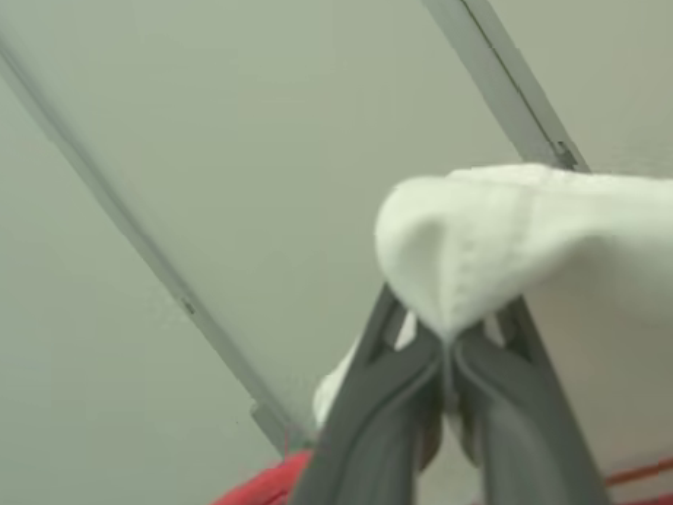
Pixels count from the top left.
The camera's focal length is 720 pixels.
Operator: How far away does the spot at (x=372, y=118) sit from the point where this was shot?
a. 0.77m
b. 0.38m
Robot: a
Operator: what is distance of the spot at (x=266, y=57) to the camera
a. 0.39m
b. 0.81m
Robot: b
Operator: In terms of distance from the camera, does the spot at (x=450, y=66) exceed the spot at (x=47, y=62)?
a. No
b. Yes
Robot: a
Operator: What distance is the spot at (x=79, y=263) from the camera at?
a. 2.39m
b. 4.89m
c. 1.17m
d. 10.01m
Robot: c
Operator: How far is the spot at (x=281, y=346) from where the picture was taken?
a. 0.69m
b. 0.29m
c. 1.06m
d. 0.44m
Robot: c
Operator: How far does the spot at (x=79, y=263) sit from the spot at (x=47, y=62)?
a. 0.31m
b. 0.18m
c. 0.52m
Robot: a
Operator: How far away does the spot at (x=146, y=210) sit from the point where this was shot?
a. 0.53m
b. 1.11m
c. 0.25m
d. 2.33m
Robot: b
